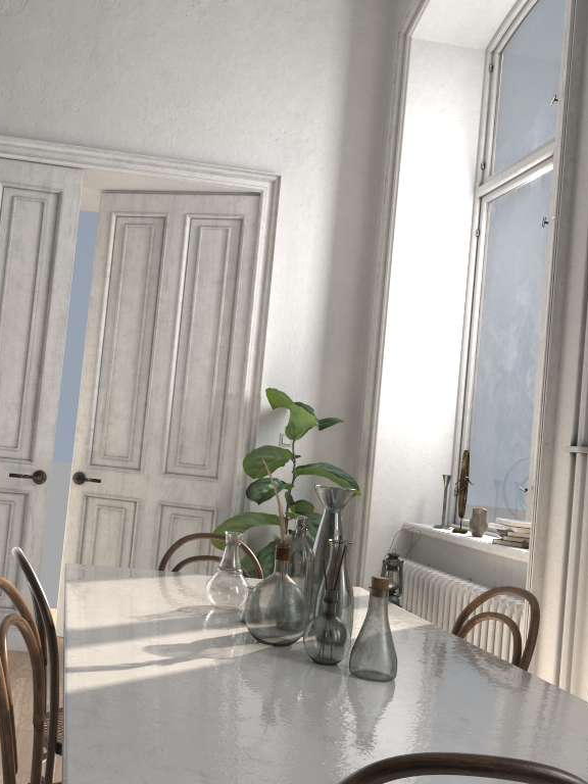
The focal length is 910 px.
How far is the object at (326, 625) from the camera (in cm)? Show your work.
Opposite edges: (346, 543), (320, 663)
True size: about 27.9 cm
Size in pixels = sqrt((346 - 320)^2 + (663 - 543)^2) = 123 px
Depth = focal length * true size / size in pixels = 910 * 27.9 / 123 = 206.4 cm
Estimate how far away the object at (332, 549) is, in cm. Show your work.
Opposite edges: (349, 488), (349, 632)
True size: about 39.9 cm
Size in pixels = 632 - 488 = 144 px
Depth = focal length * true size / size in pixels = 910 * 39.9 / 144 = 252.1 cm
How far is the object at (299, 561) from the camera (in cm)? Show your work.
Opposite edges: (303, 515), (299, 587)
True size: about 18.9 cm
Size in pixels = sqrt((303 - 299)^2 + (587 - 515)^2) = 72 px
Depth = focal length * true size / size in pixels = 910 * 18.9 / 72 = 238.9 cm
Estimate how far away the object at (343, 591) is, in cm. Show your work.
Opposite edges: (348, 541), (351, 637)
True size: about 24.1 cm
Size in pixels = sqrt((351 - 348)^2 + (637 - 541)^2) = 96 px
Depth = focal length * true size / size in pixels = 910 * 24.1 / 96 = 228.4 cm
